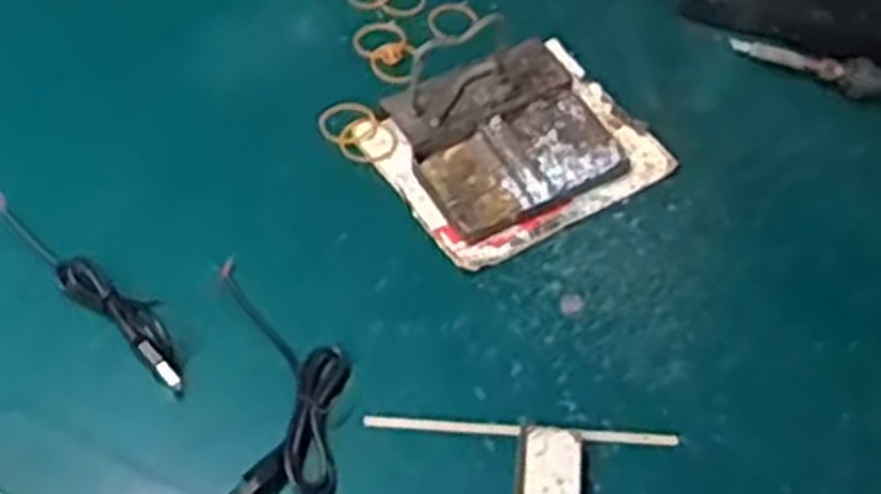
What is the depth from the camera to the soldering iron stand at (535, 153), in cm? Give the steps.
Opposite edges: (354, 135), (678, 163)
Real span parallel to the image plane ~ 18.4 cm
Span in pixels = sqrt((678 - 354)**2 + (163 - 135)**2) = 325 px
Focal length ~ 1070 px
Distance from the camera = focal length * real span / span in pixels = 1070 * 18.4 / 325 = 60.6 cm
